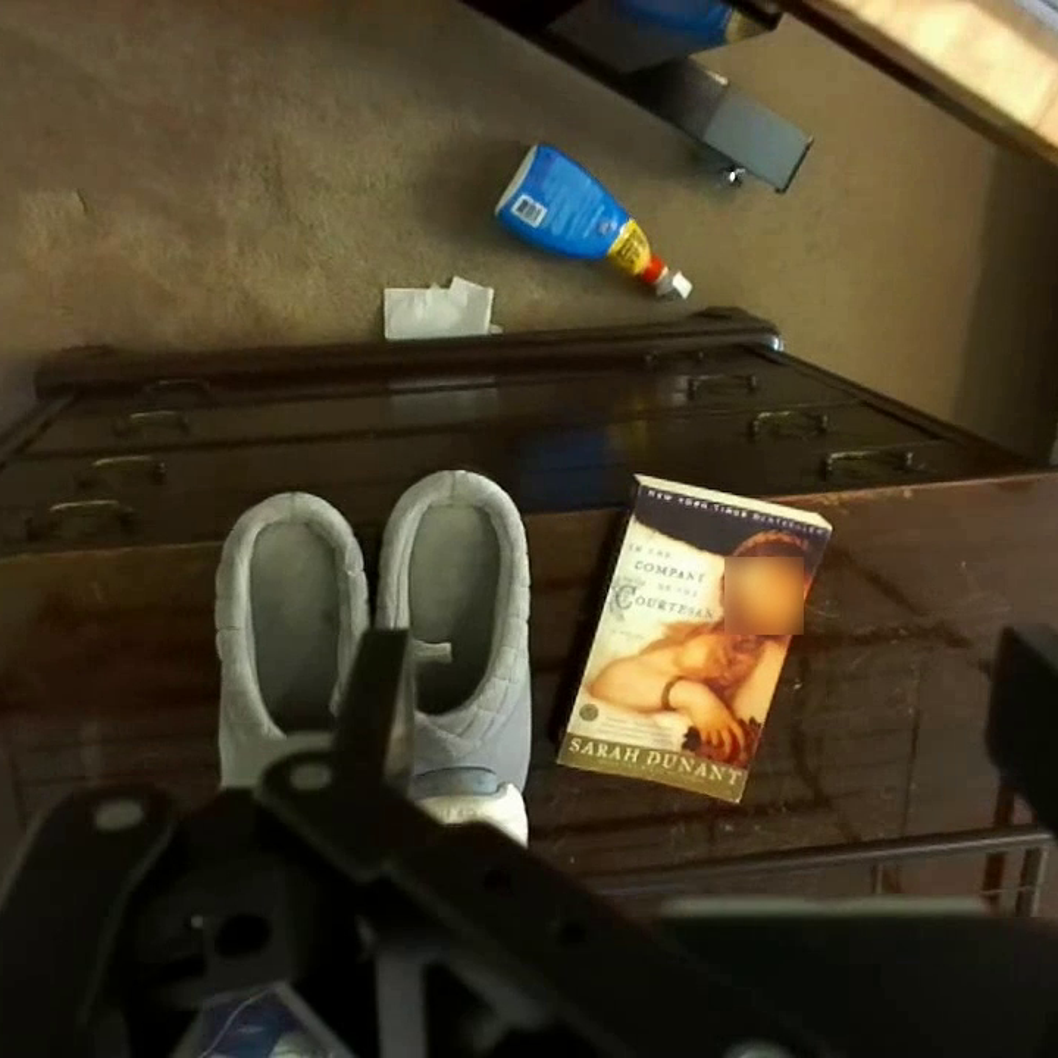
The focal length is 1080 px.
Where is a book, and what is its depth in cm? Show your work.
Pixel: (722, 553)
Endpoints: (655, 781), (736, 497)
Size in pixels = √((736 − 655)² + (781 − 497)²) = 295 px
Actual size ≈ 20.7 cm
Distance from the camera = focal length × actual size / size in pixels = 1080 × 20.7 / 295 = 75.8 cm
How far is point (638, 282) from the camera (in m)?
1.425
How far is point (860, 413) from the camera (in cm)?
100.5
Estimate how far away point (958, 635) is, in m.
0.780
